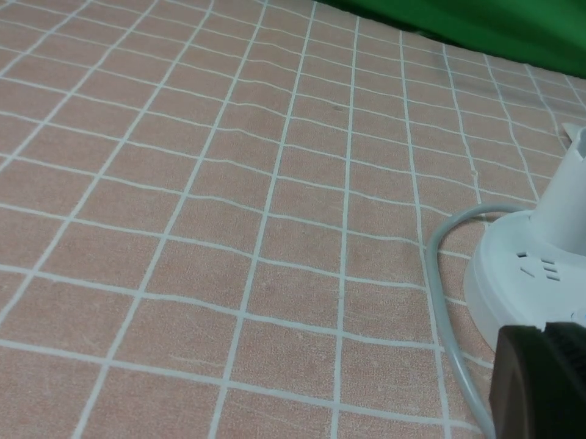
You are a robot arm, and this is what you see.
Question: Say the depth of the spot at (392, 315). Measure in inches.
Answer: 11.3 in.

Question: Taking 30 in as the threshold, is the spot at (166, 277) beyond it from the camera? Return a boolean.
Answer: False

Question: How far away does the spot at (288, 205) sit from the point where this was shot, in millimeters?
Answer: 345 mm.

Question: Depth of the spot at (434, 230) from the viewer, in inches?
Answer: 13.8 in.

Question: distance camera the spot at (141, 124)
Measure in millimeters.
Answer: 386 mm.

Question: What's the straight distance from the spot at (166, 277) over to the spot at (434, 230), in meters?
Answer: 0.171 m.

